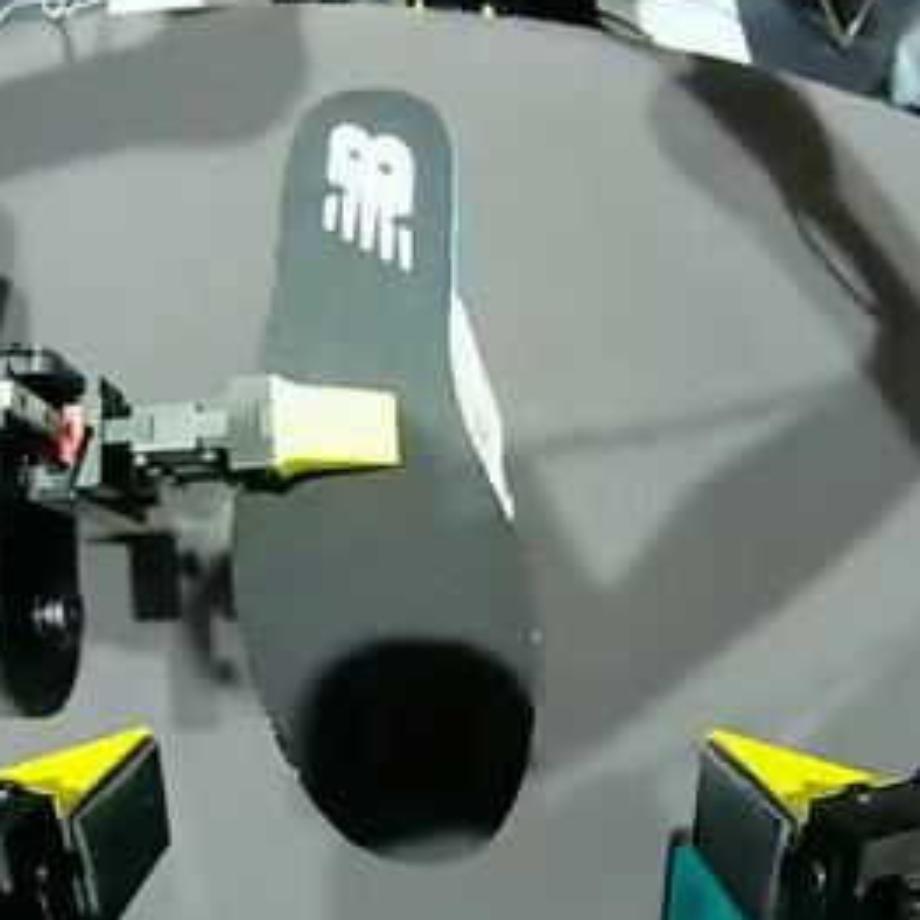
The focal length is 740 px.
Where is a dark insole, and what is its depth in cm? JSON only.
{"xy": [376, 578], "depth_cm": 21.5}
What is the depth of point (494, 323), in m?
0.477
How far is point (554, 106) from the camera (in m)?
0.511
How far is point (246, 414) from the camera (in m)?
0.200
